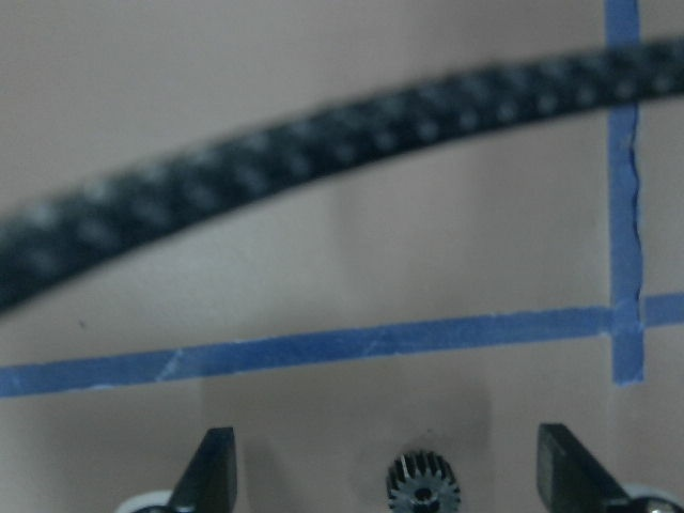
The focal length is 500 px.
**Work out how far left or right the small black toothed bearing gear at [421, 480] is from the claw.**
1.1 centimeters right to line up with the small black toothed bearing gear at [421, 480].

